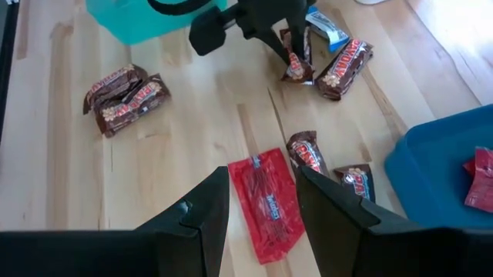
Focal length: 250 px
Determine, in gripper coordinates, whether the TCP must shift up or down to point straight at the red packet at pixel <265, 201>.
Down
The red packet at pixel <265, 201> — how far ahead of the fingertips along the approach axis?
Approx. 12.9 centimetres
